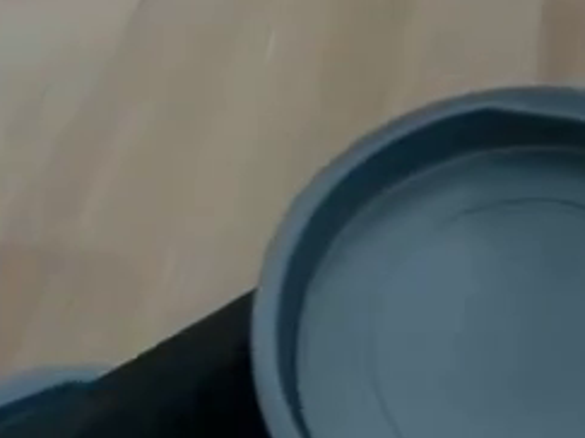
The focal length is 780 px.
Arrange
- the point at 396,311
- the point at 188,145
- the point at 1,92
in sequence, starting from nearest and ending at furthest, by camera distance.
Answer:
the point at 396,311, the point at 188,145, the point at 1,92

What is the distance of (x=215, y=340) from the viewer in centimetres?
8.6

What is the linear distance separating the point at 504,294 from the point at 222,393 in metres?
0.034

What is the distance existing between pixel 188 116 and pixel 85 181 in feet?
0.109

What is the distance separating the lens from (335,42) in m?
0.243

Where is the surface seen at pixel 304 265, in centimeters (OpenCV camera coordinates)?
(0.2, 0.6, 9.4)

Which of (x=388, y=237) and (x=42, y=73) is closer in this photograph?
(x=388, y=237)

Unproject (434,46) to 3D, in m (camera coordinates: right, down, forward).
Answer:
(0.043, -0.052, 0.233)

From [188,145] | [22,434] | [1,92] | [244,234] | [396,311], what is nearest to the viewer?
[22,434]

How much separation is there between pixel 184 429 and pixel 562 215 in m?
0.052

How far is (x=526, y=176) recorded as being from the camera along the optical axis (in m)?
0.097

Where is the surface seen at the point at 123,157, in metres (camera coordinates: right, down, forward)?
(-0.045, -0.017, 0.231)

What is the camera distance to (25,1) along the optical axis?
0.946 ft

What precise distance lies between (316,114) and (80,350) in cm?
8.6

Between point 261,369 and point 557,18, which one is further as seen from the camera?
point 557,18

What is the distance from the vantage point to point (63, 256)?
0.699 ft

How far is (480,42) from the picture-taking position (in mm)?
230

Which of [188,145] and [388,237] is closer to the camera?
[388,237]

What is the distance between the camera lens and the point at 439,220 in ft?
0.318

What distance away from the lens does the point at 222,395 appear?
0.078 meters

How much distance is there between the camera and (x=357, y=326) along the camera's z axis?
9.2 centimetres

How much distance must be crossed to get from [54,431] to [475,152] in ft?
0.192
